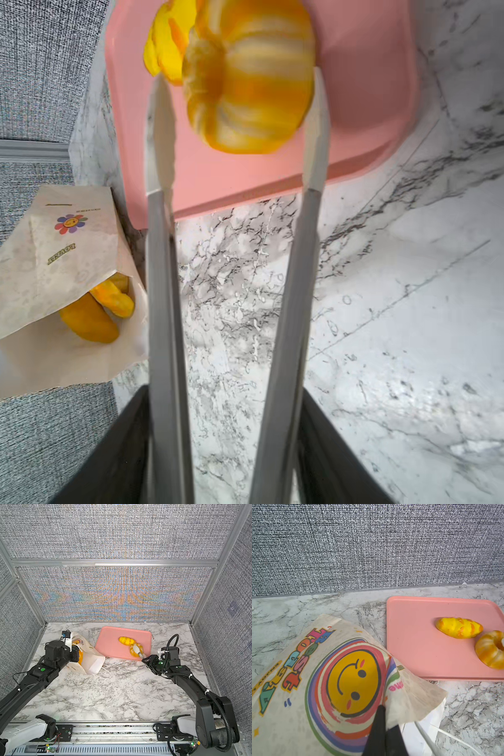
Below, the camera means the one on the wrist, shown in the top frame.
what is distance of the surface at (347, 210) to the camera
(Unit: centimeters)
approximately 17.5 cm
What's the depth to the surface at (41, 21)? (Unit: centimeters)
approximately 41.0 cm
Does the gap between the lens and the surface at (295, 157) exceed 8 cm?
yes
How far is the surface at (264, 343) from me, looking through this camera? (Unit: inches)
approximately 9.8 in
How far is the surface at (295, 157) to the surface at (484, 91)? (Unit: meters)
approximately 0.094 m
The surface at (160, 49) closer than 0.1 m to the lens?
no
